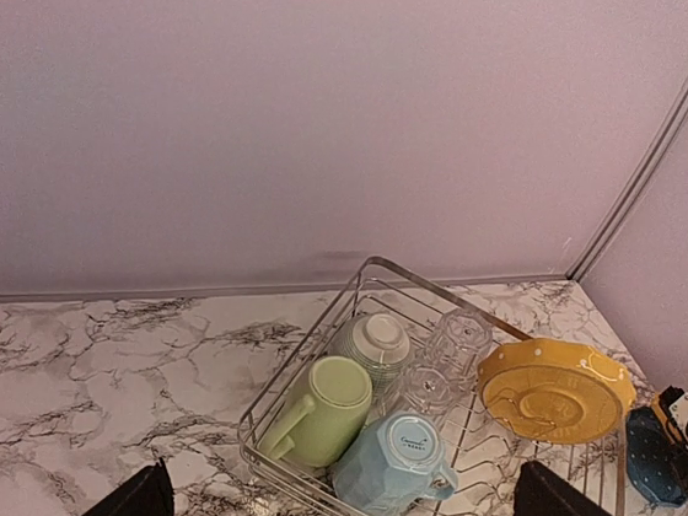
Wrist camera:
* **the point at (162, 242) to the point at (103, 84) depth separation:** 154 mm.
* **the point at (291, 288) camera range:** 608 mm.
* **shallower of the point at (424, 193) and the point at (630, 302):** The point at (424, 193).
* **the point at (101, 230)/the point at (232, 241) farther from lens:** The point at (232, 241).
* **est. distance the point at (232, 241) to the point at (162, 242):** 93 mm.
